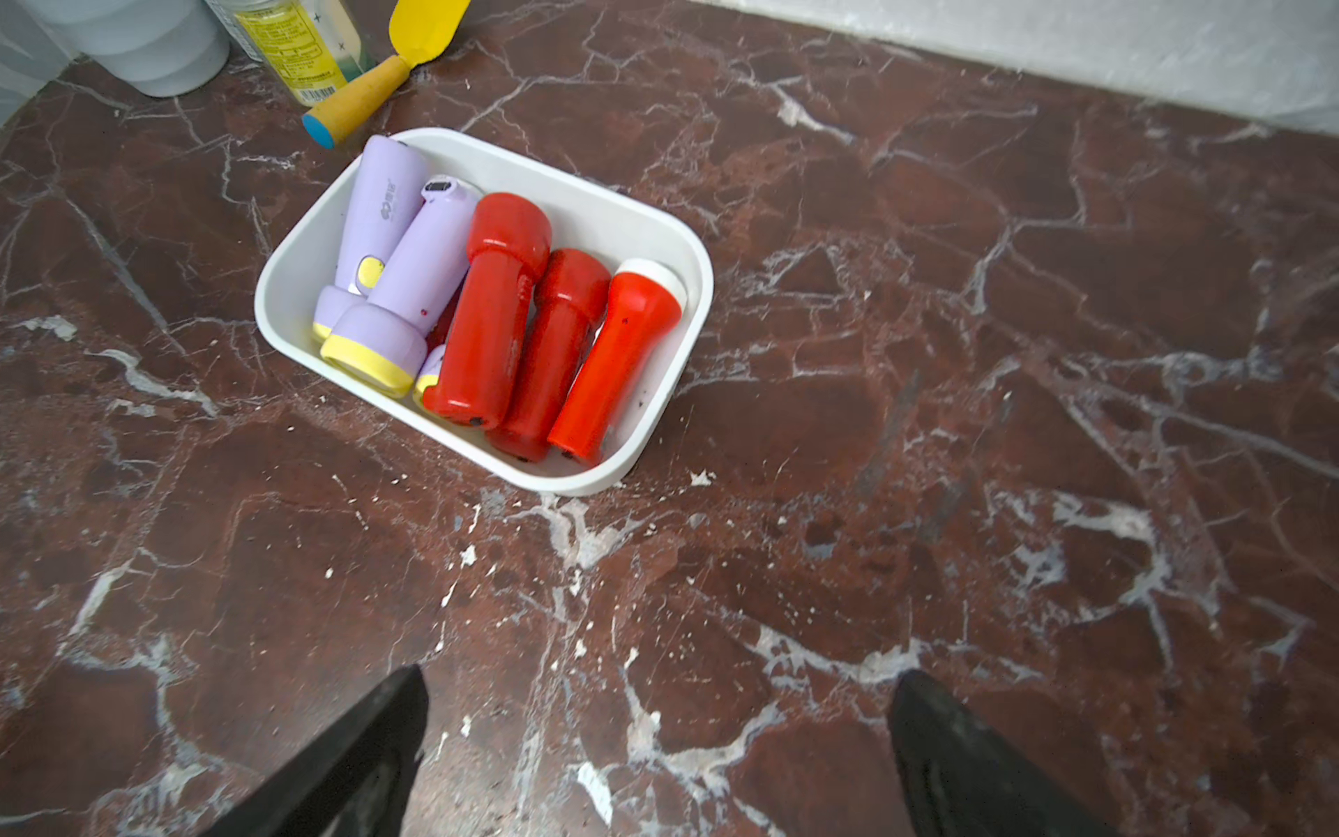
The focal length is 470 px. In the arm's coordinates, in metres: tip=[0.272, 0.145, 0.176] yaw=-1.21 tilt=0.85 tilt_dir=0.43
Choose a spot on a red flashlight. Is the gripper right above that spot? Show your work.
Red flashlight: at (648, 298)
Spot straight below the gripper: (680, 649)
Gap right in the image ≈ -0.016 m
Gap up in the image ≈ 0.177 m
Image right, in the arm's axes = (cos(yaw), sin(yaw)) = (cos(-1.21), sin(-1.21)) = (0.353, -0.936)
Image up, in the arm's axes = (-sin(yaw), cos(yaw)) = (0.936, 0.353)
Move = gap right × image right + gap up × image up = -0.016 × (0.353, -0.936) + 0.177 × (0.936, 0.353) = (0.160, 0.077) m
Target = tip + move = (0.272, 0.145) + (0.160, 0.077) = (0.432, 0.222) m
Length of the move = √(0.160² + 0.077²) = 0.178 m
Lined up (within 0.02 m)? 0.178 ≥ 0.02, so no
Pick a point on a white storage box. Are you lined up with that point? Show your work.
White storage box: at (607, 224)
Spot straight below the gripper: (680, 649)
Gap right in the image ≈ -0.042 m
Gap up in the image ≈ 0.228 m
Image right, in the arm's axes = (cos(yaw), sin(yaw)) = (cos(-1.21), sin(-1.21)) = (0.353, -0.936)
Image up, in the arm's axes = (-sin(yaw), cos(yaw)) = (0.936, 0.353)
Move = gap right × image right + gap up × image up = -0.042 × (0.353, -0.936) + 0.228 × (0.936, 0.353) = (0.199, 0.120) m
Target = tip + move = (0.272, 0.145) + (0.199, 0.120) = (0.471, 0.265) m
Length of the move = √(0.199² + 0.120²) = 0.232 m
Lined up (within 0.02 m)? 0.232 ≥ 0.02, so no
